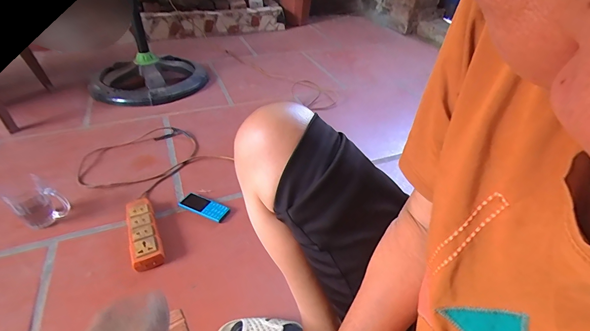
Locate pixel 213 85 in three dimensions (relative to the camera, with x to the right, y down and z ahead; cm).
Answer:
(-36.4, -35.9, 145.1)

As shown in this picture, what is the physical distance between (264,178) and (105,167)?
2.647ft

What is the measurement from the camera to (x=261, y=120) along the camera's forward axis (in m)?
0.35

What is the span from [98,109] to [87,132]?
0.579ft

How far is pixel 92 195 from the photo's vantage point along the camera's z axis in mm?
849

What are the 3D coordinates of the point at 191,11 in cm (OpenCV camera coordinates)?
(-58.9, -88.1, 184.4)

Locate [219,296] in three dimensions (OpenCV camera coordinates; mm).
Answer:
(-146, 256, 630)

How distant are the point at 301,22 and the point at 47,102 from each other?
5.035 ft

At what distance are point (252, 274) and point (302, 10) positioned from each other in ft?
6.36

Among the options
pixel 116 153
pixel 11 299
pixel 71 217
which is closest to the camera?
pixel 11 299

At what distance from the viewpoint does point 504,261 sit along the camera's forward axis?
0.22 m

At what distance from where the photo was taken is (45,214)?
77.1cm

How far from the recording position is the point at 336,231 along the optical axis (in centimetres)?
33.9

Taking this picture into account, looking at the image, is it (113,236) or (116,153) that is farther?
(116,153)

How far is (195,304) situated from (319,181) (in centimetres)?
43.4

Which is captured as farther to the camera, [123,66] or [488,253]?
[123,66]

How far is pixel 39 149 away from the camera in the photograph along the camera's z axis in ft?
3.46

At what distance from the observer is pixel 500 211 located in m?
0.21

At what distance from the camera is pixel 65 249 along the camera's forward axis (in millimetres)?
717

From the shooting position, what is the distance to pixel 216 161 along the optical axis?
100.4 centimetres

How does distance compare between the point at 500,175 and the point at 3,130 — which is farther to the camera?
the point at 3,130

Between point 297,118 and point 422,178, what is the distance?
0.465ft

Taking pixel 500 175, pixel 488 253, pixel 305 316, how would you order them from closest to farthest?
pixel 500 175
pixel 488 253
pixel 305 316
